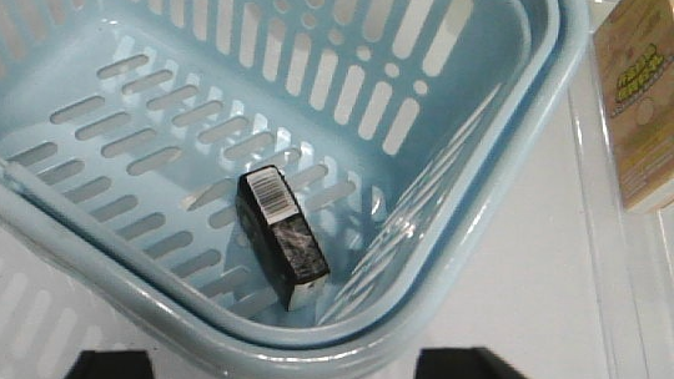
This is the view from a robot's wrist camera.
> What's the end-to-end length of the tissue? I need it in mm.
76 mm
> Based on this photo, what's the distance between the tissue near (282, 236) and the basket near (373, 355)? I need it in mm.
154 mm
